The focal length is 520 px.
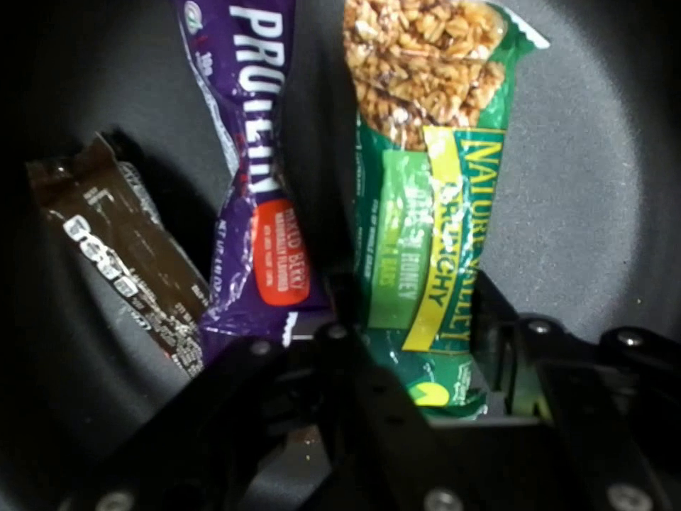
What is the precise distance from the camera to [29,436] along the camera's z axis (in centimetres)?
17.8

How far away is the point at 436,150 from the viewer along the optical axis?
139 millimetres

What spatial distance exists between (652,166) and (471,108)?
91 millimetres

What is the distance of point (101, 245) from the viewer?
17.3cm

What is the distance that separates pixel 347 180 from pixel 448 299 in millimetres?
66

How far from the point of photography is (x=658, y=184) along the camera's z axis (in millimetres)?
189

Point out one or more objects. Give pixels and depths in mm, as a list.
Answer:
- green granola bar [424, 233]: 146 mm
- purple protein bar [254, 178]: 154 mm
- brown wrapped bar [118, 240]: 173 mm

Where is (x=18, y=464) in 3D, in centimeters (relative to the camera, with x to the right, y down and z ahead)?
(-10.9, 7.1, 17.1)

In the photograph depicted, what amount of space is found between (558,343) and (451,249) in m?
0.04

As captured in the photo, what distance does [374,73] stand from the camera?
0.14 metres

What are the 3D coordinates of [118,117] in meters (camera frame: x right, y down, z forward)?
(-0.082, -0.051, 0.186)

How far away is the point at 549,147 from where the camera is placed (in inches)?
7.57

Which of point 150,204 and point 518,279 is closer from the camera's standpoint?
point 150,204

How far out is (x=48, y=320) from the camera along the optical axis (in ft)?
0.63

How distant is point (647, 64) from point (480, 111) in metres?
0.08

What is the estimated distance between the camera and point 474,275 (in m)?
0.15

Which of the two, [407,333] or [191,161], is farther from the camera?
[191,161]

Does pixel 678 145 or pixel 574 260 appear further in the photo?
pixel 574 260
